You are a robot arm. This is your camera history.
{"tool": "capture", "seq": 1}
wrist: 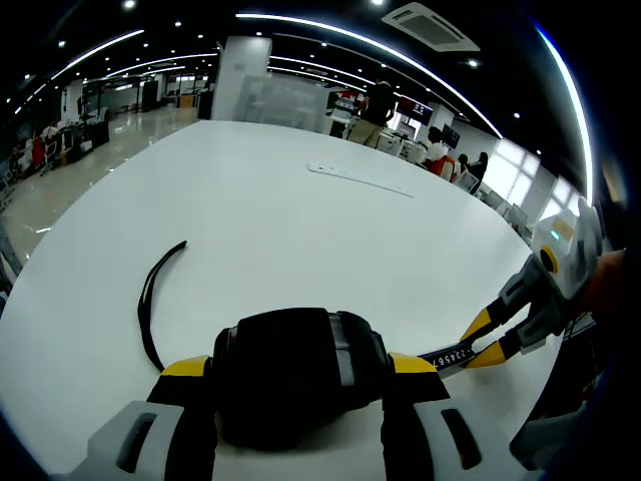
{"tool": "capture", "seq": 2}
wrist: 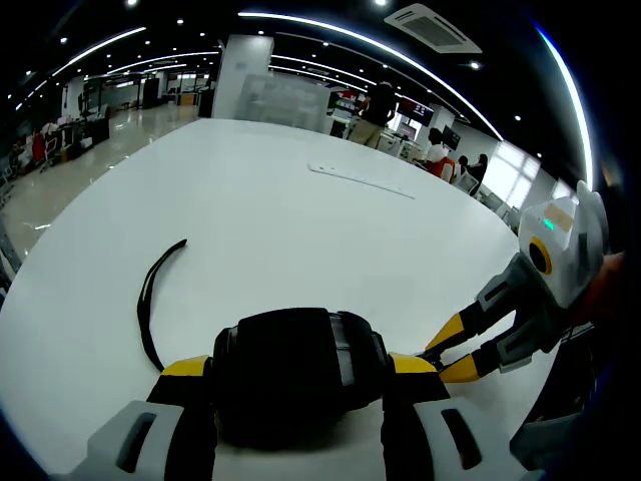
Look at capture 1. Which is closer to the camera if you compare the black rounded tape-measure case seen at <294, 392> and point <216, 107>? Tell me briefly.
The black rounded tape-measure case seen at <294, 392>, it seems.

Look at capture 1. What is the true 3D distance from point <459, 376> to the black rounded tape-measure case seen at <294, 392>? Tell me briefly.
About 19.9 cm, straight-line.

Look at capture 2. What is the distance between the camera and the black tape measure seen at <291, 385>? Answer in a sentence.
The camera is 6.4 cm from the black tape measure seen at <291, 385>.

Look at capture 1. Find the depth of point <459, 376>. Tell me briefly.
14.9 cm from the camera.

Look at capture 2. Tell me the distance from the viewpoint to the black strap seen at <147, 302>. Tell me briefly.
13.5 cm from the camera.

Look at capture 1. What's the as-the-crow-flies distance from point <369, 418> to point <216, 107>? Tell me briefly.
Estimated: 642.3 cm.

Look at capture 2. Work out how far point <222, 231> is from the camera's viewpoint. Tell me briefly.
22.7 cm or so.

